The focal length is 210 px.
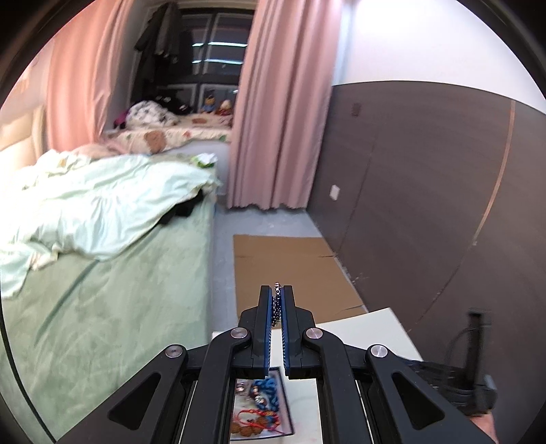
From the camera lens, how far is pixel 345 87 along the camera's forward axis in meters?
1.171

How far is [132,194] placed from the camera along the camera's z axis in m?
0.633

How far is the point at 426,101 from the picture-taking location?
0.586 m

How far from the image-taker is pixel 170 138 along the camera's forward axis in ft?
4.414

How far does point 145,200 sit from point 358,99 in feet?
4.324

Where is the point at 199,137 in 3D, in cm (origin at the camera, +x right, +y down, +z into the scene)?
(-57.1, -76.1, 139.7)

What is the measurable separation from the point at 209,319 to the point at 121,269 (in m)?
0.266

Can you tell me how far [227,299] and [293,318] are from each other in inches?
37.10

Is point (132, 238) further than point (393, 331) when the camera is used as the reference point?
Yes

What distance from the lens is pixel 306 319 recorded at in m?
0.089

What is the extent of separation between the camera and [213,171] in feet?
3.795

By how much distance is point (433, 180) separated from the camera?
635 millimetres

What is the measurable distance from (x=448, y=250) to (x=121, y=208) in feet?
3.767

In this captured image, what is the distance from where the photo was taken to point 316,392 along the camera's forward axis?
11.21 inches

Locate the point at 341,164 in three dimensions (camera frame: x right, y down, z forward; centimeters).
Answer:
(45.5, -49.7, 131.0)

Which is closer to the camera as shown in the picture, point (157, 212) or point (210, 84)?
point (157, 212)

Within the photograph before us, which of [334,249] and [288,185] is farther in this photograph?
[288,185]

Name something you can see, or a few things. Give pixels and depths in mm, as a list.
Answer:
- white table (369, 328): 414 mm
- open black jewelry box (261, 408): 230 mm
